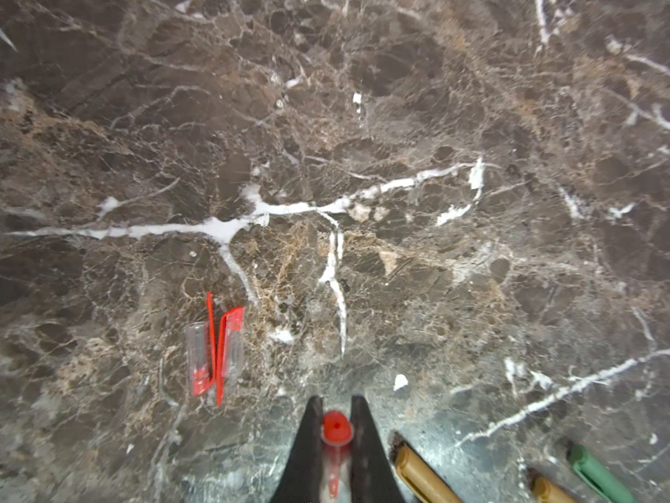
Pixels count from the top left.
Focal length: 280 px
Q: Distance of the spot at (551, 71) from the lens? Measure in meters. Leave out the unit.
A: 0.213
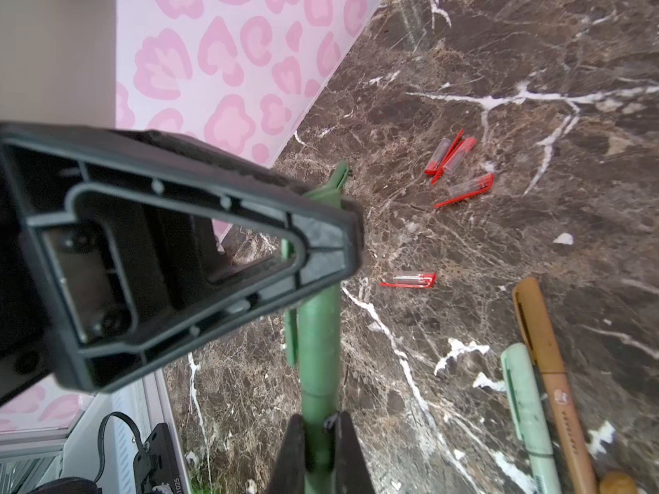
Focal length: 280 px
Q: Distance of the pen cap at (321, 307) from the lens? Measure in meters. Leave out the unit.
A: 0.079
